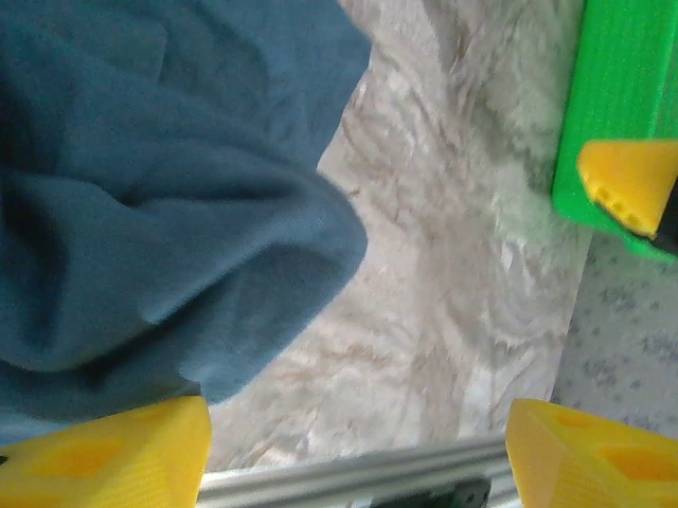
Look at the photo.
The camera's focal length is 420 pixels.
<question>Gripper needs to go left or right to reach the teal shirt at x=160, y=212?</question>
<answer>left</answer>
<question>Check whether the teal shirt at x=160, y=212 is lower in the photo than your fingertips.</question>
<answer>No</answer>
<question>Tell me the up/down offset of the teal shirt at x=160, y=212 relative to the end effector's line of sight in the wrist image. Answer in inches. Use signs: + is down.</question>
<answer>-1.2</answer>
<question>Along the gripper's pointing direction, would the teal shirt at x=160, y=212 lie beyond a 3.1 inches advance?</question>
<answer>No</answer>
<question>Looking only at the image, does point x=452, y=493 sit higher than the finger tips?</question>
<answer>No</answer>
